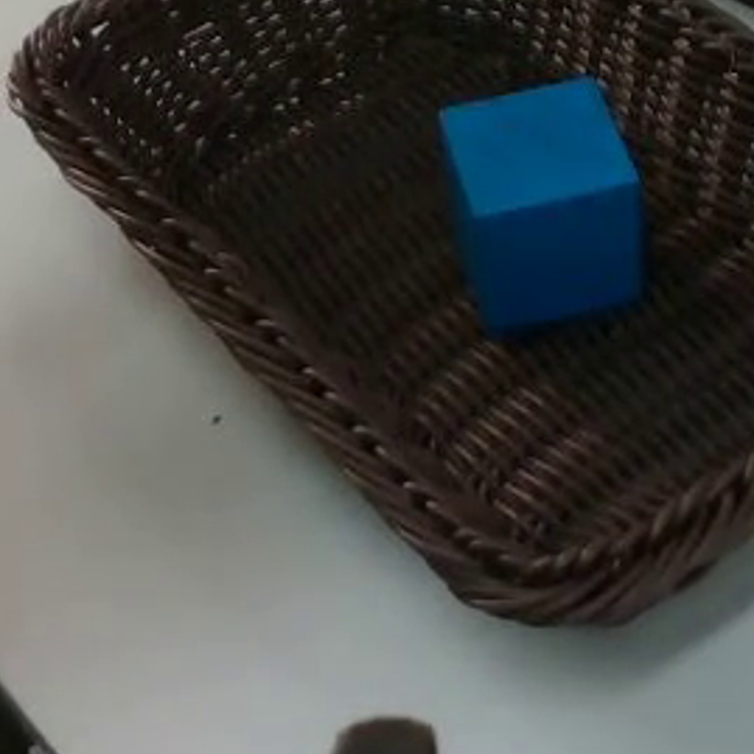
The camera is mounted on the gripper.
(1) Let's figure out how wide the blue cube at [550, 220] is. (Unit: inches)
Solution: Around 2.1 in, I'd say.
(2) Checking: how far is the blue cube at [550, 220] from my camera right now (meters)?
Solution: 0.485 m, roughly.
